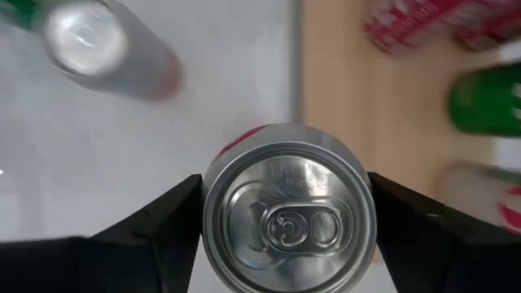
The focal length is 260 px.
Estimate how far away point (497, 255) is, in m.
0.050
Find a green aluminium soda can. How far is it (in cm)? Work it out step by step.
Position in the image: (485, 93)
Edges: (484, 71), (484, 133)
Size in pixels = 133 - 71 = 62 px
Physical size ≈ 5.6 cm
Depth = focal length * physical size / size in pixels = 260 * 5.6 / 62 = 23.5 cm
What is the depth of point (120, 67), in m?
0.180
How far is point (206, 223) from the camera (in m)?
0.090
